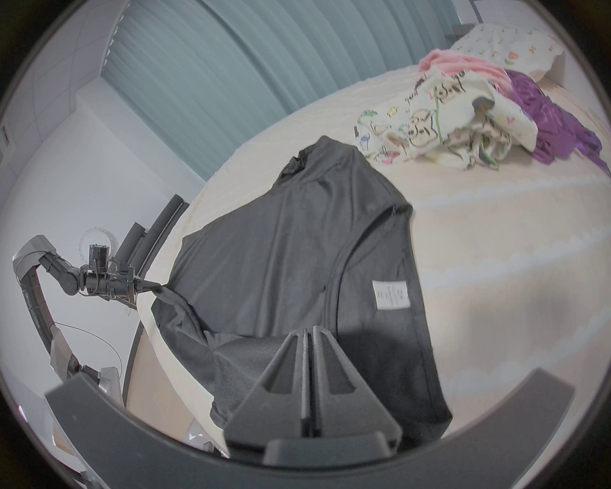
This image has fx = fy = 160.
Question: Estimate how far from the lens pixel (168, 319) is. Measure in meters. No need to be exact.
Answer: 0.27 m

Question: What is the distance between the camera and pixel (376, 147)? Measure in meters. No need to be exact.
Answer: 0.21 m

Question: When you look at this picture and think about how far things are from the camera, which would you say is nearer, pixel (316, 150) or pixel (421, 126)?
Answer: Pixel (421, 126)

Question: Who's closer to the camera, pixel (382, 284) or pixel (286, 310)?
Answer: Pixel (382, 284)

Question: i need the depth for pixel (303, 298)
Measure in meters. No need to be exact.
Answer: 0.16 m

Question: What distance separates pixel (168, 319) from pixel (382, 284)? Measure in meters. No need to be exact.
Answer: 0.40 m

